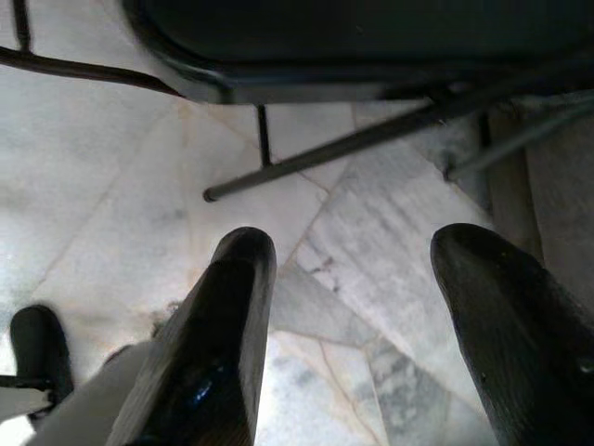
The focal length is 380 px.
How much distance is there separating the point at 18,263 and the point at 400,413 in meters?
0.722

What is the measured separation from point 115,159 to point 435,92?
1.791ft

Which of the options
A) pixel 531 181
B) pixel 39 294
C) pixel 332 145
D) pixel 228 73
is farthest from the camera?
pixel 39 294

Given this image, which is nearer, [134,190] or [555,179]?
[555,179]

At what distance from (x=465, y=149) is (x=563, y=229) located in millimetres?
338

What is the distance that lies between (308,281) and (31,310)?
0.462 meters

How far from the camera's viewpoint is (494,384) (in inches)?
2.89

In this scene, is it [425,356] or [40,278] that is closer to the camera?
[40,278]

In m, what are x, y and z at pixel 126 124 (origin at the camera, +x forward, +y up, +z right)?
(0.645, 0.161, -0.300)

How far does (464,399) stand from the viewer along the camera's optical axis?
714 millimetres

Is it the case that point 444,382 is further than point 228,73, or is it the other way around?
point 444,382

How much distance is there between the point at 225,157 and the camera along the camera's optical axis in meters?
0.667

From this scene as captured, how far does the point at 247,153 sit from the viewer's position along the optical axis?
673mm

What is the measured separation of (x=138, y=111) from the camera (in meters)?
0.648

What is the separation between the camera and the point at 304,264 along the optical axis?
68.7 cm

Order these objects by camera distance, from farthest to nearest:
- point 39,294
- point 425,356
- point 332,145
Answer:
1. point 425,356
2. point 39,294
3. point 332,145

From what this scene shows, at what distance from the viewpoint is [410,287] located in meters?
0.713

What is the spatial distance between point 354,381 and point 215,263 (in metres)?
0.688

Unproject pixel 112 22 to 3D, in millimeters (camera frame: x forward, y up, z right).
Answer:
(646, 340, -326)

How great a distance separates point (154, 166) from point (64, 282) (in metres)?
0.243

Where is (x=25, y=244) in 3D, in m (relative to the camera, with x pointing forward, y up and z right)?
(0.614, -0.045, -0.455)

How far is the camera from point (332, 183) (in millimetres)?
701

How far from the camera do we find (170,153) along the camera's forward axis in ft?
2.144
